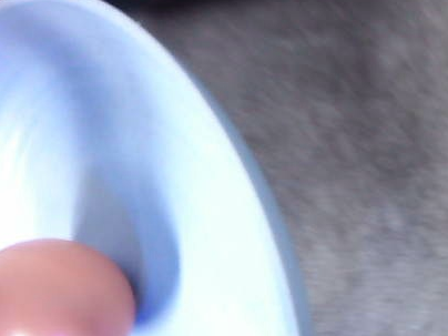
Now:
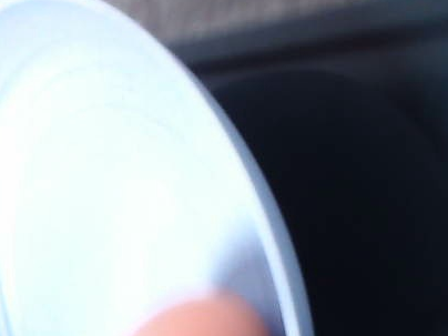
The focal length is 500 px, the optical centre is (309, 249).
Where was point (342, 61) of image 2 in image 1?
out of view
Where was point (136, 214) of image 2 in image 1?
out of view
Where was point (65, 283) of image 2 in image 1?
out of view
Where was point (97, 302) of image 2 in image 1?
out of view
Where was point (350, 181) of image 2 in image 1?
out of view
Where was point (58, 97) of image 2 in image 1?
out of view
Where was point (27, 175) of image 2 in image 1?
out of view
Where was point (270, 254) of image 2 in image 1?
moved
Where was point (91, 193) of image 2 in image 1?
out of view
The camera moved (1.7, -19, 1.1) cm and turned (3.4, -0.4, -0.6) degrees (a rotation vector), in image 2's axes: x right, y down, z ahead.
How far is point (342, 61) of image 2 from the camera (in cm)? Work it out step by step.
In image 1: out of view, so can't triangulate
Estimated depth ≈ 13.2 cm
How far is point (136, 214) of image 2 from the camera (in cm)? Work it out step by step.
In image 1: out of view, so can't triangulate
Estimated depth ≈ 15.7 cm
